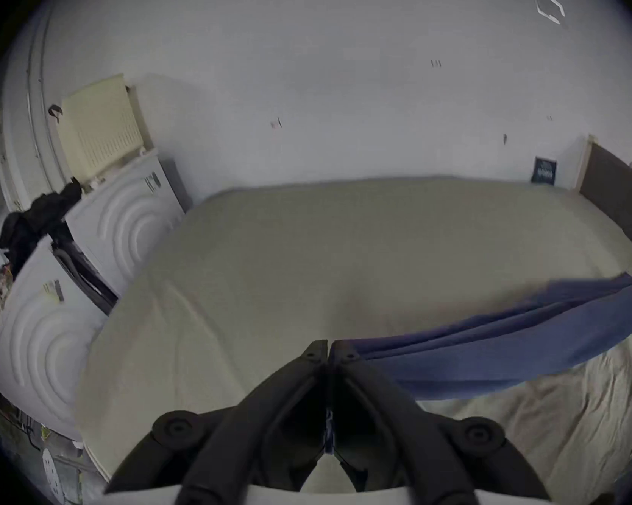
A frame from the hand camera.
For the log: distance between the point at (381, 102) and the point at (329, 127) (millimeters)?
Best guess: 226 millimeters.
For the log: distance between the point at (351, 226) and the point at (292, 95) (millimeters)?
Best guess: 581 millimeters.
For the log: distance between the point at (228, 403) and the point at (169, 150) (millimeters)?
Best guess: 1193 millimeters.
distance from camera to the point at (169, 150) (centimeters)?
Estimated at 90.0 centimeters.
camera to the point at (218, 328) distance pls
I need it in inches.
The depth is 15.2 inches.
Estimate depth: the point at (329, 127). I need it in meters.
About 0.751 meters.
